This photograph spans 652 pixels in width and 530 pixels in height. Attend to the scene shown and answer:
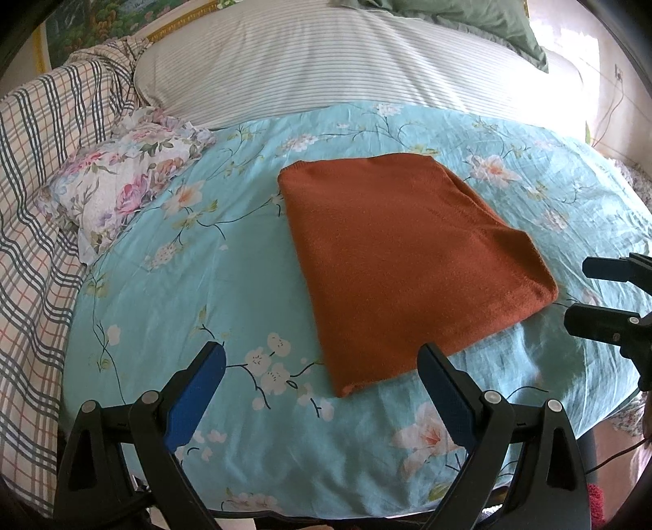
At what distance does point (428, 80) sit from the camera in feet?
1.47

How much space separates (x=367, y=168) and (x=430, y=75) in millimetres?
411

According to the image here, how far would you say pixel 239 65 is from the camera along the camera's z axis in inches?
16.81

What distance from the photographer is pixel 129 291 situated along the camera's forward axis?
0.941 feet

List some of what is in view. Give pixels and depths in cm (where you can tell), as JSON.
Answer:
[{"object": "floral-print cloth", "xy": [122, 183], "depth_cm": 37.9}, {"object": "green pillow", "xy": [468, 16]}, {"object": "turquoise floral sheet", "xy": [171, 294], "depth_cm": 27.4}, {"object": "plaid blanket", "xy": [36, 171]}, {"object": "striped white pillow", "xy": [326, 65], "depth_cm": 44.1}, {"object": "rust-orange garment", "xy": [399, 261], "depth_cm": 21.7}]

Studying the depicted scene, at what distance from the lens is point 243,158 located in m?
0.45

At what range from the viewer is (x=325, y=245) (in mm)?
238

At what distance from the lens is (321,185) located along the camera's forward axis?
318 mm

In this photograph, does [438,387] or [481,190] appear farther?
[481,190]

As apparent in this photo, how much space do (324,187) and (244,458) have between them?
12.20 inches

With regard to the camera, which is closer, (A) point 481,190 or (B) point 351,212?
(B) point 351,212

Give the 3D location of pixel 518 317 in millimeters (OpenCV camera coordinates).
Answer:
(175, 38, 172)

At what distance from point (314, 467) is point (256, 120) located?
685 mm

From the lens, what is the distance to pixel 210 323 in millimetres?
241

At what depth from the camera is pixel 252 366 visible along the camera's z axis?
0.676ft

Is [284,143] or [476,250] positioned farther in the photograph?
[284,143]

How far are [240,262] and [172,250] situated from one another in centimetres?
13.0

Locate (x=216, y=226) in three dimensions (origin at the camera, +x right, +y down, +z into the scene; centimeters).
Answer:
(-15.4, -7.0, 34.1)
